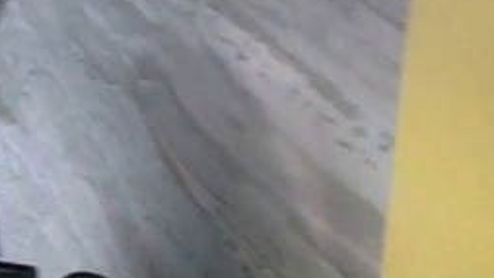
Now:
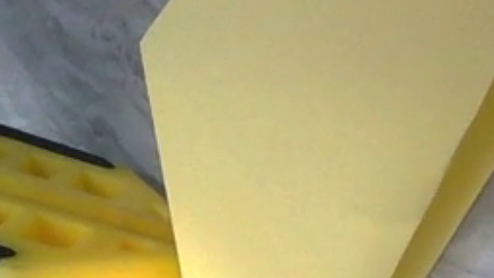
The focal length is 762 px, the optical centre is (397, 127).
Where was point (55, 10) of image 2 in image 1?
out of view
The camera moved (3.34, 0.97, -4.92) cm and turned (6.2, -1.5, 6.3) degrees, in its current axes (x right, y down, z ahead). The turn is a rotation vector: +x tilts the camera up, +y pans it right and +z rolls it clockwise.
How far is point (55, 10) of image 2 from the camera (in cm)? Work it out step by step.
In image 1: out of view, so can't triangulate
Depth by eye ~ 21.2 cm
